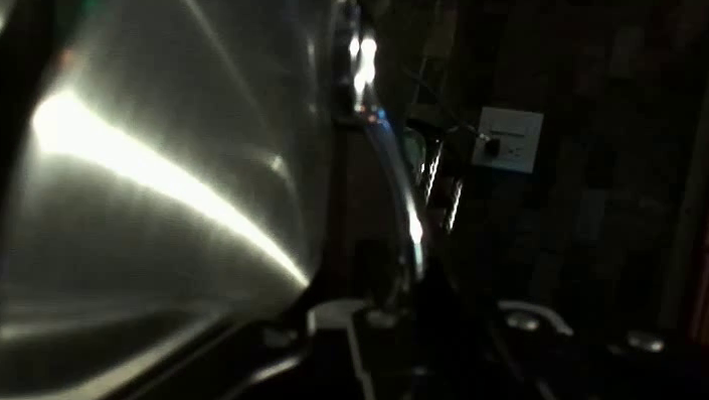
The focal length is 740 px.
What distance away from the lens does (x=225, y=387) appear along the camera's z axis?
0.11 metres

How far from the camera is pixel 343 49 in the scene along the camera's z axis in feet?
0.53

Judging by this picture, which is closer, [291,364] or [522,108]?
[291,364]

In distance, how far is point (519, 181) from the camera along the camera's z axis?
1.37m

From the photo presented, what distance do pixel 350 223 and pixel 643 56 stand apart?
4.231 ft

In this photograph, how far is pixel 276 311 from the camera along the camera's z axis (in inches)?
5.72

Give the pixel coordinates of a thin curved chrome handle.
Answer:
(394, 166)

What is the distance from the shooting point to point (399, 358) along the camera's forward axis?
115 mm

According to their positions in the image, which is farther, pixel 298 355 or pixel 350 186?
pixel 350 186

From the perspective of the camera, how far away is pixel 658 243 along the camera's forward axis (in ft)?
4.16

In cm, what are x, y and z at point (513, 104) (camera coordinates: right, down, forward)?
(28.6, -17.4, 139.3)

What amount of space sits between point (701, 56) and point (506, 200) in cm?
38.8

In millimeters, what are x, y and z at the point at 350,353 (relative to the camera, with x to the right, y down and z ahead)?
(-1, 25, 121)

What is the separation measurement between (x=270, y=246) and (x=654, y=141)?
49.89 inches

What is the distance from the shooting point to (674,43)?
4.314ft

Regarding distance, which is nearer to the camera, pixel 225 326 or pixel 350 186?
pixel 225 326

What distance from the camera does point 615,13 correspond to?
136.0cm

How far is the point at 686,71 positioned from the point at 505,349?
4.299 ft
